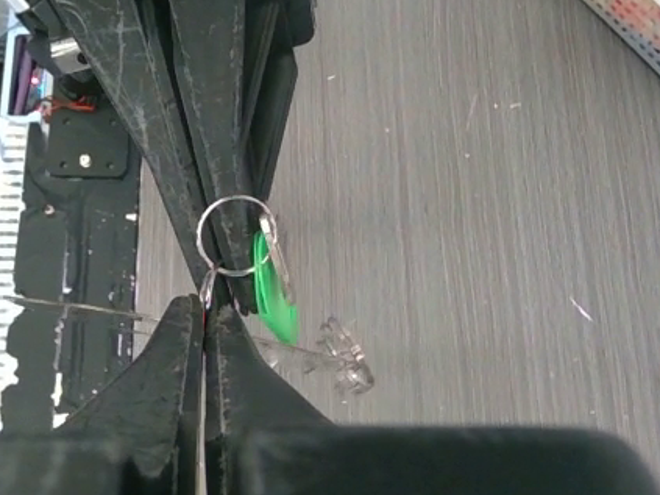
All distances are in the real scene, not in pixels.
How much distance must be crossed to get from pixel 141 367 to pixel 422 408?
492mm

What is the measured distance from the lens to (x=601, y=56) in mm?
661

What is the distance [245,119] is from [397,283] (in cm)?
44.0

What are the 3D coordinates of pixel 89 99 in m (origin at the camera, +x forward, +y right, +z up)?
(0.563, -0.209, 0.130)

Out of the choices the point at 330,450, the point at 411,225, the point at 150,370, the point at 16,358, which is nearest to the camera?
the point at 330,450

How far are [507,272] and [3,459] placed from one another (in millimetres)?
595

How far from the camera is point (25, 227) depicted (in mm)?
540

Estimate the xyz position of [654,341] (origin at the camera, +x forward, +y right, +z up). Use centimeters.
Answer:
(61.1, 26.6, -7.8)

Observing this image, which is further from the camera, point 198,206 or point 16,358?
point 16,358

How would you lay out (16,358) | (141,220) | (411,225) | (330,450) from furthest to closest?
(411,225), (141,220), (16,358), (330,450)

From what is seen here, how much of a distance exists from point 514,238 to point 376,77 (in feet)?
0.61

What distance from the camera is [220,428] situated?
7.9 centimetres

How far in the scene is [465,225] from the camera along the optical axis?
0.61 metres

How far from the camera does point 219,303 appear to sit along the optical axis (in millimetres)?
149

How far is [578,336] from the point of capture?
602 mm

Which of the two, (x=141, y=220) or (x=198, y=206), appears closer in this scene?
(x=198, y=206)

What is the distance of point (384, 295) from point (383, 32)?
0.24m

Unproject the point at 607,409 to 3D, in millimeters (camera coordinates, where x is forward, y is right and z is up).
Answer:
(593, 222, -132)

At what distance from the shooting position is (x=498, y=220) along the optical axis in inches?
24.10

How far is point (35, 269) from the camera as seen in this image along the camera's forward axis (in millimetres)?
535

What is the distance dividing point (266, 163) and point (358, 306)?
40.2cm

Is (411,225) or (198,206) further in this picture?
(411,225)

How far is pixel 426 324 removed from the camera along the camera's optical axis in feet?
1.91
